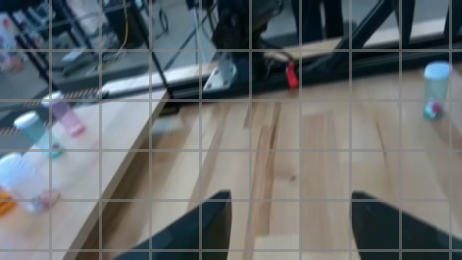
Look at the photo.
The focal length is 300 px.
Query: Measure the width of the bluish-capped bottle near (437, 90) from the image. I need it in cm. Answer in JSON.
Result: {"estimate_cm": 2.5}
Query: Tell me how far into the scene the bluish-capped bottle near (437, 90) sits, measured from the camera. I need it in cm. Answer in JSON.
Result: {"estimate_cm": 34.3}
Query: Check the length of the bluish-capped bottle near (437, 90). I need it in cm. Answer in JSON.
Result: {"estimate_cm": 6.6}
